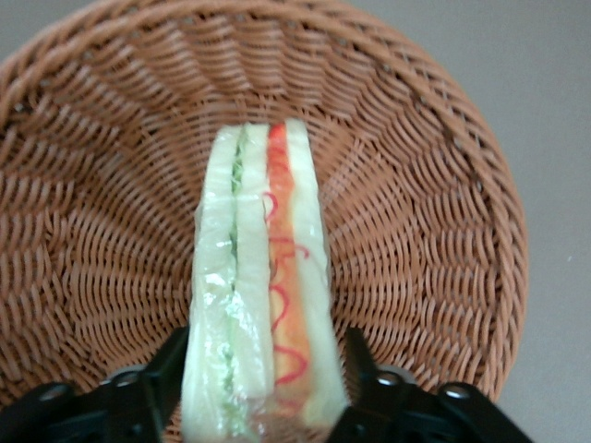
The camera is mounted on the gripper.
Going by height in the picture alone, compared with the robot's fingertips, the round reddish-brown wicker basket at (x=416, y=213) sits higher.
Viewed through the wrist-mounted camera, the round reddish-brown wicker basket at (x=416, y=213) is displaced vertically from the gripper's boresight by 51mm up.
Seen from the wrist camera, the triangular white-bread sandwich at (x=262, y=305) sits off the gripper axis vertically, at 30mm up.
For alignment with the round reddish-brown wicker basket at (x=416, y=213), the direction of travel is right.
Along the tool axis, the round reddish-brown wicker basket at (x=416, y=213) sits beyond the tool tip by 58mm.
